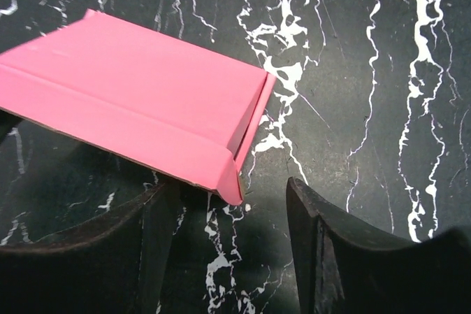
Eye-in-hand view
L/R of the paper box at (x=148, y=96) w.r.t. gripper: left
